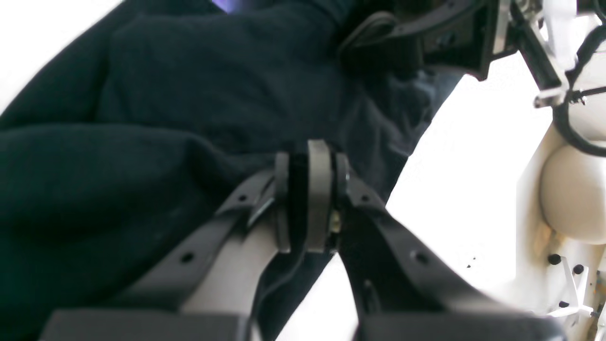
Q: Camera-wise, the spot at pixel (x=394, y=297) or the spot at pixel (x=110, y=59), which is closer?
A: spot at pixel (x=394, y=297)
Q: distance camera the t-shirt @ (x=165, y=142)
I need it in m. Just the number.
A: 0.136
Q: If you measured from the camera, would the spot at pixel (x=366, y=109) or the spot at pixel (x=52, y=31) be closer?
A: spot at pixel (x=52, y=31)
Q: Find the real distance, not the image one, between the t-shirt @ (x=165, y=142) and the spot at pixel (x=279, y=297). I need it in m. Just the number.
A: 0.123
